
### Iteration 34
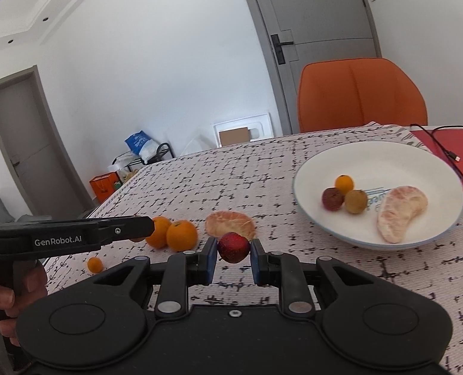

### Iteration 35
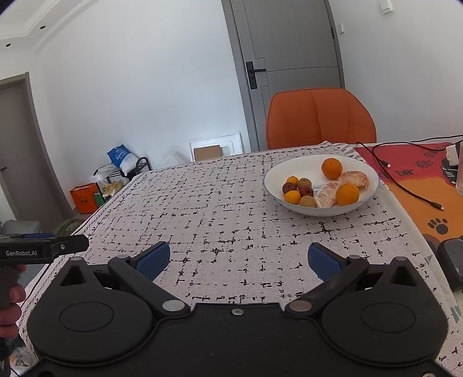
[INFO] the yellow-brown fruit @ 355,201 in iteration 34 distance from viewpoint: 0.210 m
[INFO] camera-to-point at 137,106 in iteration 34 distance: 1.869 m
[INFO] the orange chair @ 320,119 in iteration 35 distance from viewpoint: 0.842 m
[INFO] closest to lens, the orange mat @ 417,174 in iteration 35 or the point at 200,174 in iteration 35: the orange mat @ 417,174 in iteration 35
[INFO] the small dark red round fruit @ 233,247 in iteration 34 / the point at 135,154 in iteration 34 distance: 2.022 m
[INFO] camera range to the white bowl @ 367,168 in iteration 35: 0.349 m
